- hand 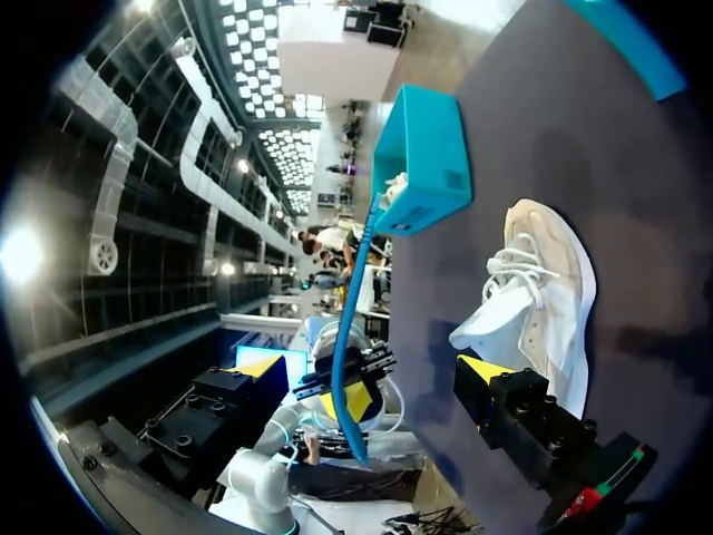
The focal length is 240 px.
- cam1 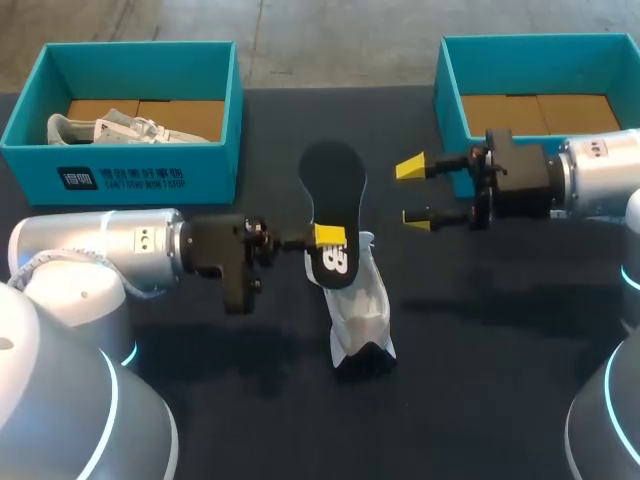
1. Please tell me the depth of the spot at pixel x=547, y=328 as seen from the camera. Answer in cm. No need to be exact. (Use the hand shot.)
16
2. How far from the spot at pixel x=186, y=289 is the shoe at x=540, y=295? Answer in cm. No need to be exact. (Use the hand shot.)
687
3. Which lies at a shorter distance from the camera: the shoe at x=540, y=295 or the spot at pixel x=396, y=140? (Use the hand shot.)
shoe at x=540, y=295
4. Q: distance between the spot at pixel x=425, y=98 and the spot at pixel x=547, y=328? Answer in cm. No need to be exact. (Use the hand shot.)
52
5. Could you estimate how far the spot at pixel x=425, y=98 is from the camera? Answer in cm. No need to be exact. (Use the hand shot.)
42
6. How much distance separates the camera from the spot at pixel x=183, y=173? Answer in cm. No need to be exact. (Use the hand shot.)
387
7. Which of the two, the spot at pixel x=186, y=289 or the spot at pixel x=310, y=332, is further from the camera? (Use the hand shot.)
spot at pixel x=186, y=289
